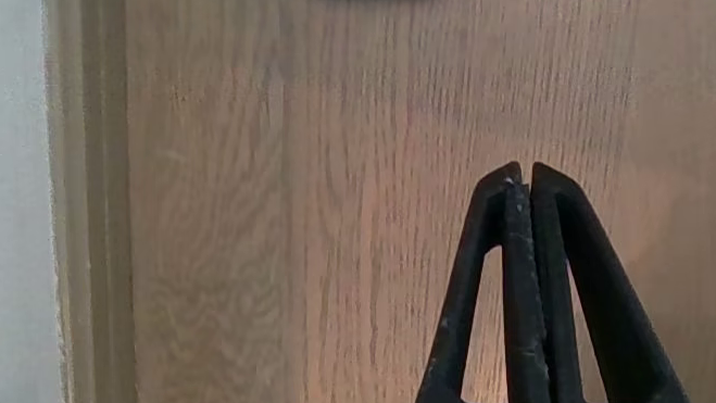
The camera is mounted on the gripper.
What is the distance between the camera and point 293,216?
Answer: Approx. 21.8 in
Please estimate how far point 405,301 lies from point 191,208.
Answer: Approx. 7.0 in
Measure how far point 264,313 and point 293,216 are from each other.
Answer: Approx. 3.2 in
What's the straight distance from point 130,300 over to point 241,12?
Answer: Approx. 9.3 in
depth of point 264,313
Answer: Approx. 22.5 in
